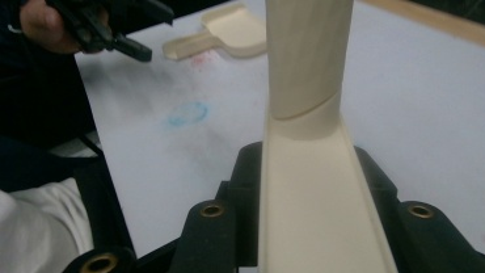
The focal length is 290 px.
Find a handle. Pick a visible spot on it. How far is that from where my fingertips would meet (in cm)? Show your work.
Where the fingertips would meet: at (299, 179), depth ≈ 11.2 cm
Handle: at (180, 49), depth ≈ 43.8 cm
Ahead = object depth - fingertip depth = 43.8 - 11.2 = 32.6 cm
Right of the fingertips ≈ -15.8 cm
Down from the fingertips ≈ -17.7 cm
Distance = √(ahead² + right² + down²) = √(32.6² + (-15.8)² + (-17.7)²) = 40.3 cm
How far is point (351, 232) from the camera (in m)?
0.07
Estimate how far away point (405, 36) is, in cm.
43.1
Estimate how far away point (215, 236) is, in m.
0.06
